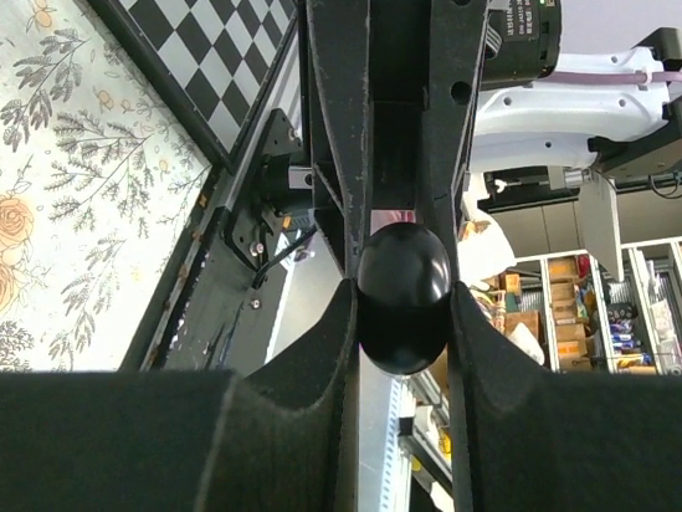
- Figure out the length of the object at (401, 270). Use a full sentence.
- The maximum extent of the object at (401, 270) is roughly 3.7 centimetres.
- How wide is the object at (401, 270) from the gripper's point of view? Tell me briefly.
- The object at (401, 270) measures 2.1 centimetres across.
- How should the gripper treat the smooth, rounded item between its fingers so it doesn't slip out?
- Keep a steady, gentle grip
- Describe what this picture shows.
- A gripper's dark fingers hold a shiny black rounded object, with a floral-patterned surface on the left and shelves full of boxes and other items in the background on the right.
